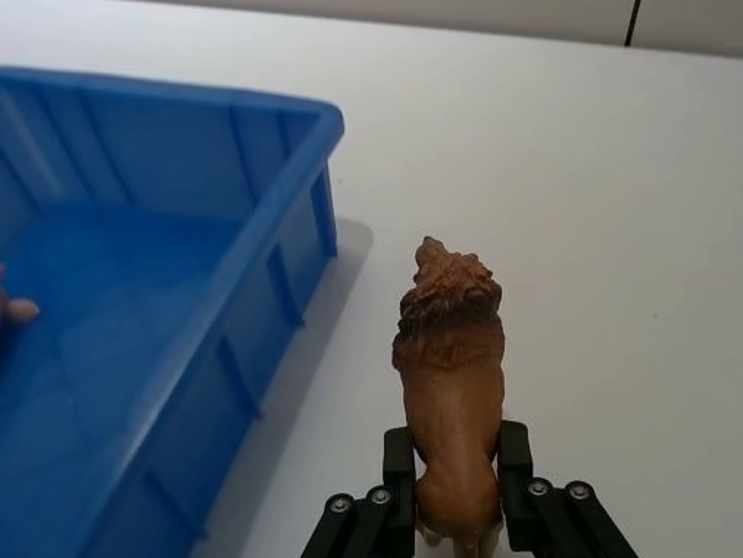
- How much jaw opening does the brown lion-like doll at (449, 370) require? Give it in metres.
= 0.028
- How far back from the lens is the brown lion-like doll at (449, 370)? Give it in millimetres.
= 159
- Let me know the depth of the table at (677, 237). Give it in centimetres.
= 30.3
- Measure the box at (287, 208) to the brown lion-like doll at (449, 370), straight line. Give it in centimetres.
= 9.1
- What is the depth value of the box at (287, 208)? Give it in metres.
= 0.208
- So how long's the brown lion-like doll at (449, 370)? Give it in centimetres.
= 7.8
